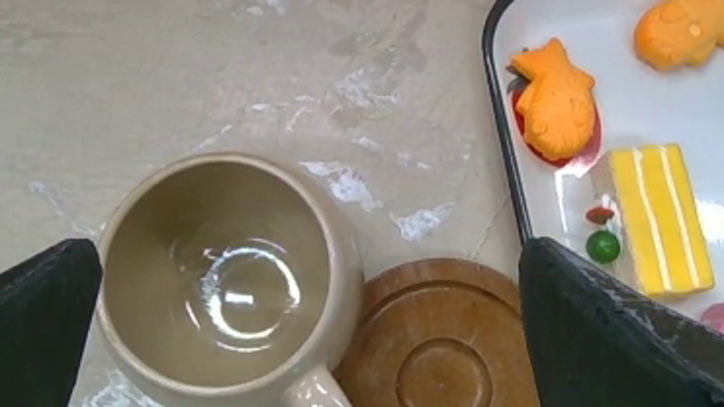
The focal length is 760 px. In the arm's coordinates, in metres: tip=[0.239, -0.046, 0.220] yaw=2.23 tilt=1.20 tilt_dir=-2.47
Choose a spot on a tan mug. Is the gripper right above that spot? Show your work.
Tan mug: at (227, 312)
Going straight down, the gripper lands at: (328, 326)
Offset right in the picture ~ -0.048 m
Offset up in the picture ~ 0.015 m
Picture right, in the arm's axes = (cos(yaw), sin(yaw)) = (cos(2.23), sin(2.23)) = (-0.612, 0.790)
Picture up, in the arm's axes = (-sin(yaw), cos(yaw)) = (-0.790, -0.612)
Move = offset right * picture right + offset up * picture up = -0.048 * (-0.612, 0.790) + 0.015 * (-0.790, -0.612) = (0.018, -0.047) m
Goal = tip + move = (0.239, -0.046) + (0.018, -0.047) = (0.257, -0.093) m
Length of the move = sqrt(0.018**2 + (-0.047)**2) = 0.050 m
Lined up (within 0.02 m)? 0.050 >= 0.02, so no
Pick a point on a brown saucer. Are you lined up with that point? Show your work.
Brown saucer: at (437, 374)
Going straight down, the gripper lands at: (328, 326)
Offset right in the picture ~ 0.044 m
Offset up in the picture ~ -0.011 m
Picture right, in the arm's axes = (cos(yaw), sin(yaw)) = (cos(2.23), sin(2.23)) = (-0.612, 0.790)
Picture up, in the arm's axes = (-sin(yaw), cos(yaw)) = (-0.790, -0.612)
Move = offset right * picture right + offset up * picture up = 0.044 * (-0.612, 0.790) + (-0.011) * (-0.790, -0.612) = (-0.018, 0.041) m
Goal = tip + move = (0.239, -0.046) + (-0.018, 0.041) = (0.221, -0.005) m
Length of the move = sqrt((-0.018)**2 + 0.041**2) = 0.045 m
Lined up (within 0.02 m)? 0.045 >= 0.02, so no
